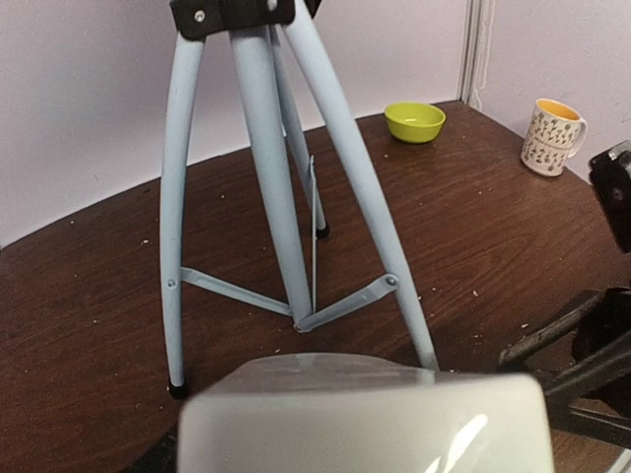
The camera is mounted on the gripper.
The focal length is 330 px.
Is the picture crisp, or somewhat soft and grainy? Somewhat soft and grainy
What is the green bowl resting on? A dark brown wood-grain surface
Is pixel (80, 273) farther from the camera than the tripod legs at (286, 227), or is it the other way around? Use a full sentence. In terms of distance to the camera, between pixel (80, 273) and the tripod legs at (286, 227) the larger belongs to pixel (80, 273).
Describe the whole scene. A light blue tripod stands on a dark brown wood-grain surface with pale walls behind it. A yellow-green bowl and a patterned mug with an orange-yellow inside sit toward the back right. A glossy white object fills the bottom of the view, and black mechanical parts show at the right edge.
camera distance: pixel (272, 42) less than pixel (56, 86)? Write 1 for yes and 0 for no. 1
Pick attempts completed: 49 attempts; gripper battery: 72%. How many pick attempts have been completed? 49 attempts have been completed.
